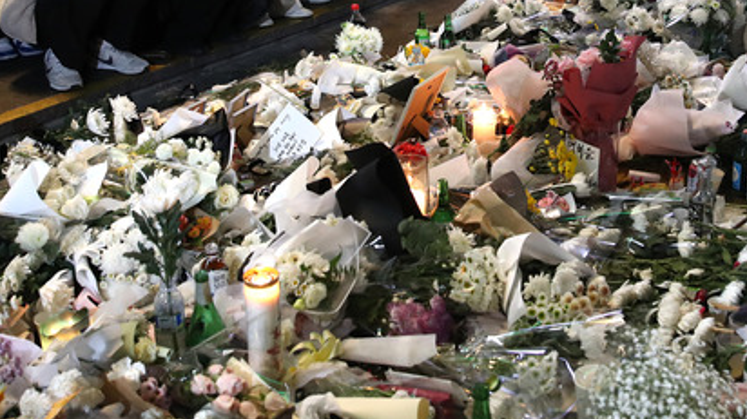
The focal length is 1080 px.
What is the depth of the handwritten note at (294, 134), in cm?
374.6
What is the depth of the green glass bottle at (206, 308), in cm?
252.0
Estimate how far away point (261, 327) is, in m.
2.277
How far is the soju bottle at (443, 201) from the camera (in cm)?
317.6
